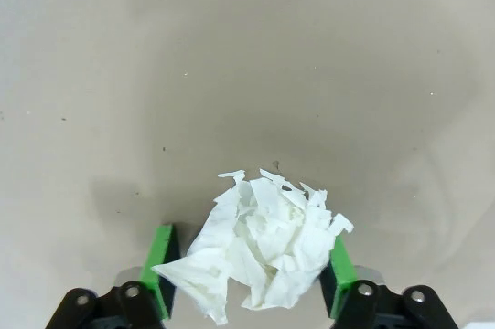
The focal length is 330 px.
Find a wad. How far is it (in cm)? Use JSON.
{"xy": [259, 247], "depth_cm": 12.2}
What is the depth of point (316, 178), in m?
0.130
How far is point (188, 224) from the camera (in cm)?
14.1
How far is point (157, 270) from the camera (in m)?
0.105
